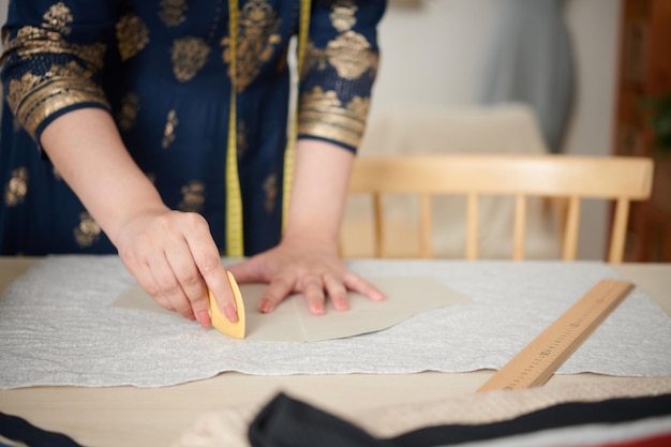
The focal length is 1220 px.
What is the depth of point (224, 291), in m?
1.24
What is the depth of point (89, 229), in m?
1.66
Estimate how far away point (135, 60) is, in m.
1.59
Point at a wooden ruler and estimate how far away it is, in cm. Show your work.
Location: (560, 339)
Edges: (478, 391), (628, 282)
Apparent size = √((628 − 478)² + (391 − 282)²) = 185 px
Actual size ≈ 19.4 cm
Depth = focal length × actual size / apparent size = 1220 × 19.4 / 185 = 127.9 cm
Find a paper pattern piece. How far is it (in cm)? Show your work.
Location: (332, 321)
Edges: (110, 304), (467, 301)
Apparent size = √((467 − 110)² + (304 − 301)²) = 357 px
Actual size ≈ 39.7 cm
Depth = focal length × actual size / apparent size = 1220 × 39.7 / 357 = 135.7 cm
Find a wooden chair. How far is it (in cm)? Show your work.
Location: (506, 182)
Edges: (349, 187), (650, 193)
Apparent size = √((650 − 349)² + (193 − 187)²) = 301 px
Actual size ≈ 45.1 cm
Depth = focal length × actual size / apparent size = 1220 × 45.1 / 301 = 182.8 cm
